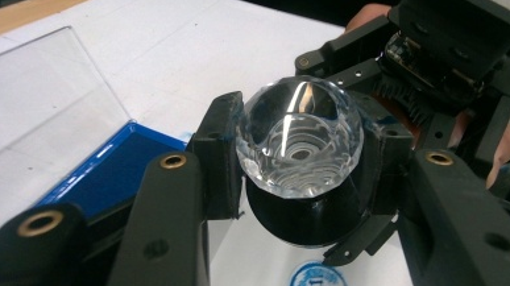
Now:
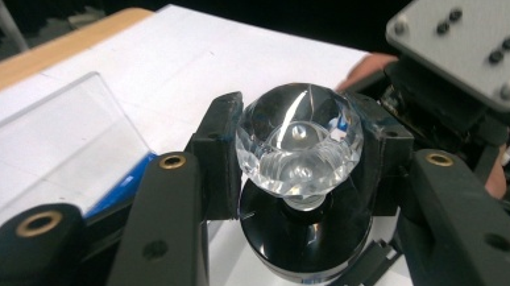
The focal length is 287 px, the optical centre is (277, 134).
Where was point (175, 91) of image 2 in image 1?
[157, 61]
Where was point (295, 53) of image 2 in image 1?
[284, 28]
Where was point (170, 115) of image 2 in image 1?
[152, 85]
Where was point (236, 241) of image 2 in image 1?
hidden
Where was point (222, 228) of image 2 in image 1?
hidden
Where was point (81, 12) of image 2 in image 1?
out of view
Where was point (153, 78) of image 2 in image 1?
[132, 47]
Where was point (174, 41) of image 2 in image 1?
[155, 10]
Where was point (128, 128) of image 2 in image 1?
[106, 93]
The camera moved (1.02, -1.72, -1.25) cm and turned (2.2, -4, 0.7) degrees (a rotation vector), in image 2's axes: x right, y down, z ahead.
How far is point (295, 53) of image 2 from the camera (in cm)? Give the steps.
Same point in image 1: (284, 28)
Lens distortion: small
With the camera's turn undone = (284, 28) rotated by (-2.2, 4, -0.7) degrees = (303, 40)
Disparity in y = 40 - 53 = -13 px
Pixels from centre = 40 - 134 = -94 px
Depth = (focal length · move down - pixels from centre · move ahead) / disparity = (287 · (-1.72) - (-94) · (-1.25)) / (-13) = (-493.64 - 117.5) / (-13) = -611.14 / (-13) = 47.0 cm
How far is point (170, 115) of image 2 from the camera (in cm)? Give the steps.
Same point in image 1: (152, 85)
Lens distortion: small
With the camera's turn undone = (152, 85) rotated by (-2.2, 4, -0.7) degrees = (175, 99)
Disparity in y = 99 - 115 = -16 px
Pixels from centre = 99 - 134 = -35 px
Depth = (focal length · move down - pixels from centre · move ahead) / disparity = (287 · (-1.72) - (-35) · (-1.25)) / (-16) = (-493.64 - 43.75) / (-16) = -537.39 / (-16) = 33.6 cm
